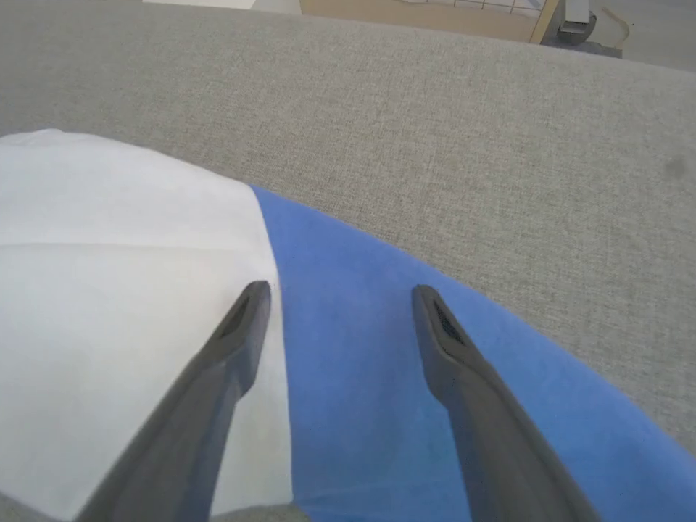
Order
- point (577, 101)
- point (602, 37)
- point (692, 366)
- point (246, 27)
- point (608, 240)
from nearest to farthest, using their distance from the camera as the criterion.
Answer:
point (692, 366), point (608, 240), point (577, 101), point (246, 27), point (602, 37)

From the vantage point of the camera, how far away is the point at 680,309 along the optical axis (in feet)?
0.459

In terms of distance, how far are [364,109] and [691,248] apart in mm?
156

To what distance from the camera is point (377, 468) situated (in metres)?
0.106

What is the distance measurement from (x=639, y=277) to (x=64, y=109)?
11.86 inches

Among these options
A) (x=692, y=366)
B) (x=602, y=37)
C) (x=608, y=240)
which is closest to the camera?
(x=692, y=366)

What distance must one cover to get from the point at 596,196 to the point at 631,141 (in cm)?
4.2

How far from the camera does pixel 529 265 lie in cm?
14.8

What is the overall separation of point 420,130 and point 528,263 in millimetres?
82

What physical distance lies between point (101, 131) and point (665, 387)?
0.917 feet

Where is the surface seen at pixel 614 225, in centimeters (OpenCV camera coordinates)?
(11.2, -1.5, 15.5)

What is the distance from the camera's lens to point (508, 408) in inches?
2.75

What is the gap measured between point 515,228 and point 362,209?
0.065 metres

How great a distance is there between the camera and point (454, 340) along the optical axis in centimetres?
8.8

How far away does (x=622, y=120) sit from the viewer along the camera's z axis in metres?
0.183

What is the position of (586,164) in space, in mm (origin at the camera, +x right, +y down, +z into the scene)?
(110, -45, 170)

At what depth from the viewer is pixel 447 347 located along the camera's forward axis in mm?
86

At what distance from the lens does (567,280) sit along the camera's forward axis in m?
0.145

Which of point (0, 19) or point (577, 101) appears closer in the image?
point (577, 101)

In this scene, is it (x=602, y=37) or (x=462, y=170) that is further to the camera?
(x=602, y=37)

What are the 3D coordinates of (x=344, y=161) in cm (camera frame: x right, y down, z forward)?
(-0.2, -4.8, 17.2)

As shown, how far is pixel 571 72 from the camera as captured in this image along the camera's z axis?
0.659ft

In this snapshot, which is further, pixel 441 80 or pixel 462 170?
pixel 441 80
